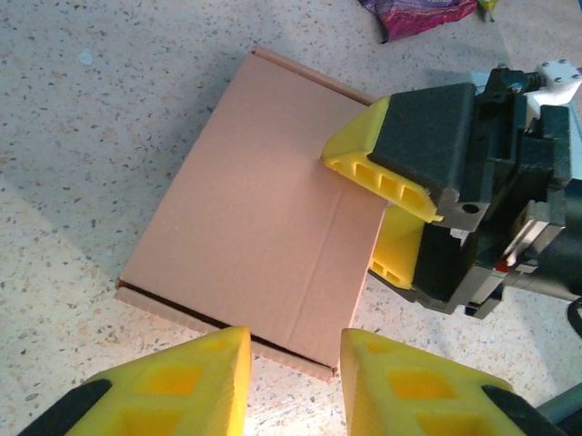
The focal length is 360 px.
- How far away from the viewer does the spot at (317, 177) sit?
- 177 mm.
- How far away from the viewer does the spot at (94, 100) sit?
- 194 mm.
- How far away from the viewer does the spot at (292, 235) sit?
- 165 mm.
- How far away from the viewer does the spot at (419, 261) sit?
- 206 mm.
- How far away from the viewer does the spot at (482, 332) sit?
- 289 mm.
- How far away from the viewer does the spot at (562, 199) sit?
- 129 mm.
